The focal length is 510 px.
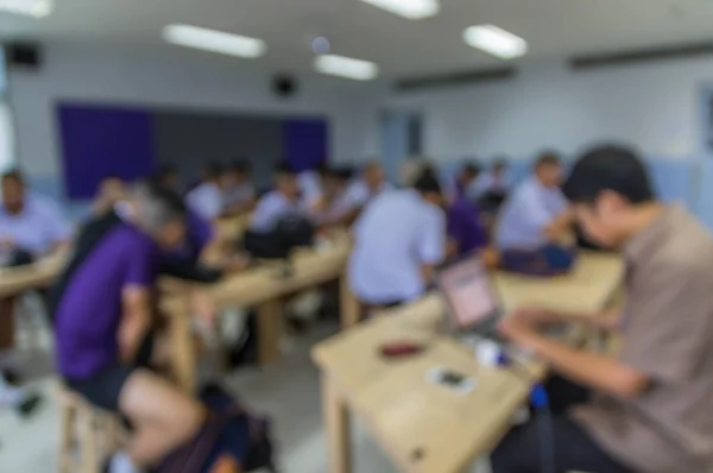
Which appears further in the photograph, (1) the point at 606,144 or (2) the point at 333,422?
(2) the point at 333,422

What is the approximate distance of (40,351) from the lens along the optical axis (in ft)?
12.5

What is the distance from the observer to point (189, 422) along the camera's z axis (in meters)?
1.85

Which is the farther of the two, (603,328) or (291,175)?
(291,175)

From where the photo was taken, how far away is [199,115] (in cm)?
719

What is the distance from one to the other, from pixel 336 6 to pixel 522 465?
4.02m

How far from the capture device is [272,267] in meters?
3.07

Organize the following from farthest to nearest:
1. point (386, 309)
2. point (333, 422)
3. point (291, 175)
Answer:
point (291, 175)
point (386, 309)
point (333, 422)

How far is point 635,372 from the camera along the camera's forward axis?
45.9 inches

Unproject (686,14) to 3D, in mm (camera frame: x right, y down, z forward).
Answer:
(3222, -2165, 4961)

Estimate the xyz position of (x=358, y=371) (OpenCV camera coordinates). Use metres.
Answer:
(0.01, 0.43, 1.62)

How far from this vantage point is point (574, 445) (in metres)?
1.34

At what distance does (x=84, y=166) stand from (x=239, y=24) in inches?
105

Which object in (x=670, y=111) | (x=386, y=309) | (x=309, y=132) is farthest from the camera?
(x=309, y=132)

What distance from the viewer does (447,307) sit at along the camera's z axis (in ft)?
6.18

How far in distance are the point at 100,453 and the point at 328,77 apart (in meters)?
7.51

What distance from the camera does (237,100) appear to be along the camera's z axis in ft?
25.3

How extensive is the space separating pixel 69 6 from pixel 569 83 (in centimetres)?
662

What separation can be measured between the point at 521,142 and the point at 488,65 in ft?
4.55

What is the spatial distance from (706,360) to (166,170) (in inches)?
203

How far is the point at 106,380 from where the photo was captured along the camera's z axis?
1.86 m

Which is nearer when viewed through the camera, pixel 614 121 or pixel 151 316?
pixel 151 316

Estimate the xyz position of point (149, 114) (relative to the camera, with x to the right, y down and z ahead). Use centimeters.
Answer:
(-270, -159, 661)
